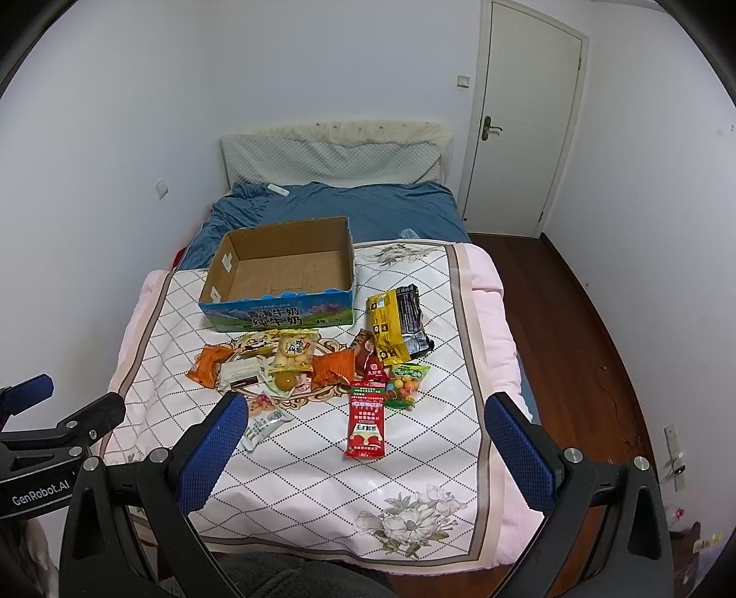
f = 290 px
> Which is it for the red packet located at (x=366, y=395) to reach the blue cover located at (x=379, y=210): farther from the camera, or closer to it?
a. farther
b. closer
a
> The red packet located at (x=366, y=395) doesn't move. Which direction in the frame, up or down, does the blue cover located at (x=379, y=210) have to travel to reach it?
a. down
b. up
a
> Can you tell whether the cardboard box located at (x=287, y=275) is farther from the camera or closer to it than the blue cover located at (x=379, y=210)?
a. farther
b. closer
b
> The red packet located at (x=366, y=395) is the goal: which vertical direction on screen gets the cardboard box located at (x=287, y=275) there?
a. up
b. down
b
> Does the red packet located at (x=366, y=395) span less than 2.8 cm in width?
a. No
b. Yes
a
